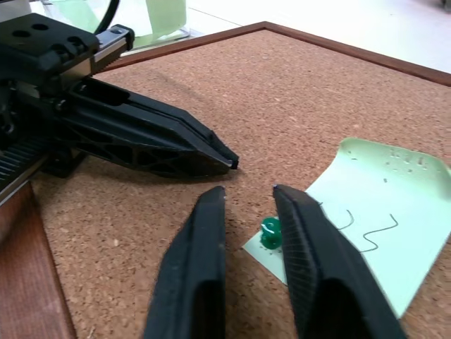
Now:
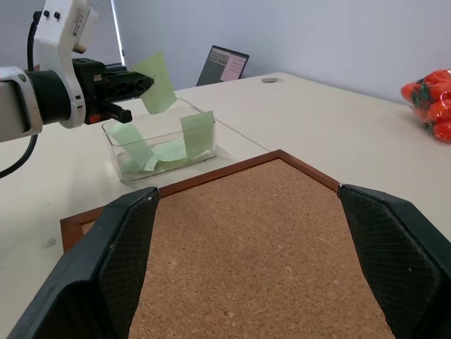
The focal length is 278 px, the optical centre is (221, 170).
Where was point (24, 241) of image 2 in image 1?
out of view
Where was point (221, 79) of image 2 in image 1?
out of view
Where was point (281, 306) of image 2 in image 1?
[289, 154]
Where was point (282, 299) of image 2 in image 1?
[290, 146]
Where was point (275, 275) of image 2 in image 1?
[277, 125]
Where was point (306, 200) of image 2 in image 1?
[304, 60]
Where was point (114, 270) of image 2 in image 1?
on the gripper
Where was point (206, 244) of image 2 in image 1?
[180, 103]
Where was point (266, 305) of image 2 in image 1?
[269, 154]
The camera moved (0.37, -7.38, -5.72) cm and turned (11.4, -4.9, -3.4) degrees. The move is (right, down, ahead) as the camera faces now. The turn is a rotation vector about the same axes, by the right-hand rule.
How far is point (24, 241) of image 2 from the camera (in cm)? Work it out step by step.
Match in image 1: out of view, so can't triangulate
Depth ≈ 27.2 cm
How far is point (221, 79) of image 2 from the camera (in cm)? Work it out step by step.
Match in image 1: out of view, so can't triangulate
Depth ≈ 104.3 cm
